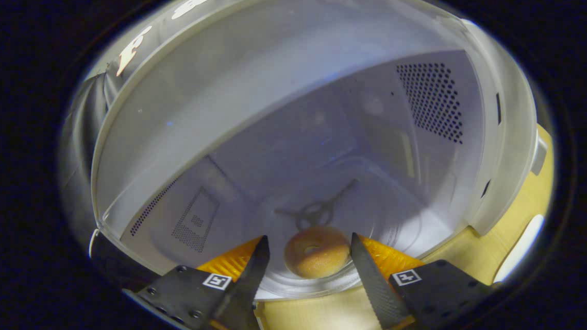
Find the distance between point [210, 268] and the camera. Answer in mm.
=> 73
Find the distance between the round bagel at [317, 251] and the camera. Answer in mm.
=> 130
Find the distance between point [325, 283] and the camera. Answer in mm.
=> 130
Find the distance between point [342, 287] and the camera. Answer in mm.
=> 122
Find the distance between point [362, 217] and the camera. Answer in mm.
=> 181
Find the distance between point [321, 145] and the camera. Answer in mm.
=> 301
